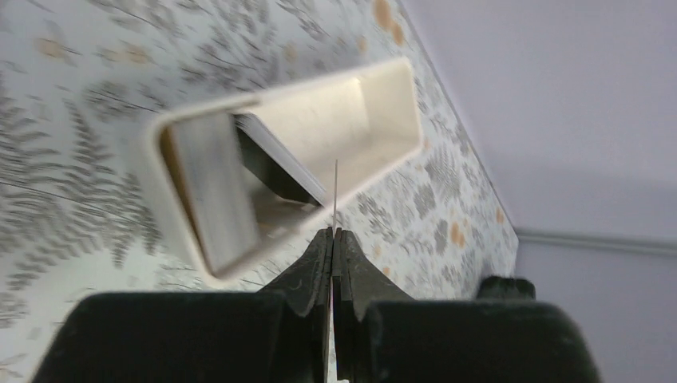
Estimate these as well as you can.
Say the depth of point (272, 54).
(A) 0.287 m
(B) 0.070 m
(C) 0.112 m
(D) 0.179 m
A
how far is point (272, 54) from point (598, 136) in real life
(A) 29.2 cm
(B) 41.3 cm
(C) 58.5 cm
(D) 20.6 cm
C
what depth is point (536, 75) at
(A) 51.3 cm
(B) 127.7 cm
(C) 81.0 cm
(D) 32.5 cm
A
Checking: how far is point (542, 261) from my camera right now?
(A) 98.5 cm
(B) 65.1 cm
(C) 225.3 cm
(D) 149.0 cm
A
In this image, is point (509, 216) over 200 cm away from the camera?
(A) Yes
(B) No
B
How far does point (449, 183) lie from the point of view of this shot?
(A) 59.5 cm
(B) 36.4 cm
A
